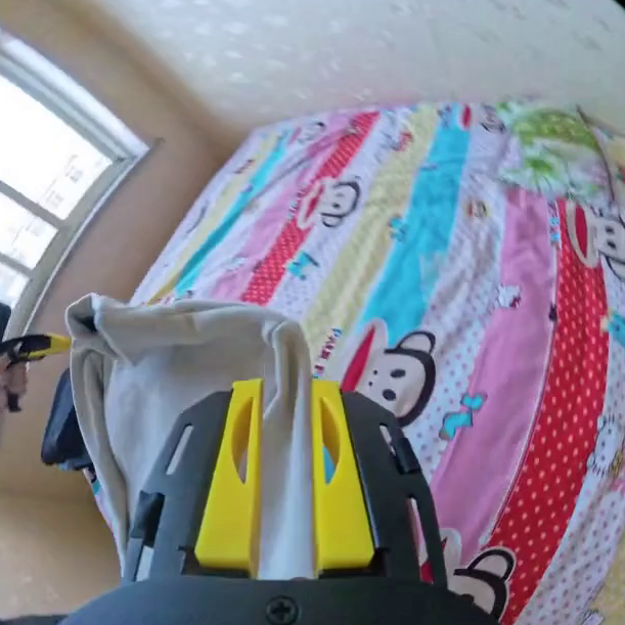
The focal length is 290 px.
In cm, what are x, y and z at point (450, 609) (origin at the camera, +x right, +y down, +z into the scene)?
(3.1, 5.4, 3.3)

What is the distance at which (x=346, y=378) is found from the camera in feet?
1.693

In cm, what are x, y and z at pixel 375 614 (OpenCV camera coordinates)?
(1.4, 5.3, 3.2)

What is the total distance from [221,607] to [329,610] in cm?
2.1

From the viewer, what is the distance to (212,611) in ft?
0.098

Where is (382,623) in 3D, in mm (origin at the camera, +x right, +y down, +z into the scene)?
(16, 54, 30)

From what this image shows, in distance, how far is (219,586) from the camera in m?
0.035

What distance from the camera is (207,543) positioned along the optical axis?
0.048m

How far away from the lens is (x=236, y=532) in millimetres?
51

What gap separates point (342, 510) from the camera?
5.9cm

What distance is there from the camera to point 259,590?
0.035 meters

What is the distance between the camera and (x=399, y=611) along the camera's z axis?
1.29 inches

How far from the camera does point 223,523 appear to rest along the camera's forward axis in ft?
0.175
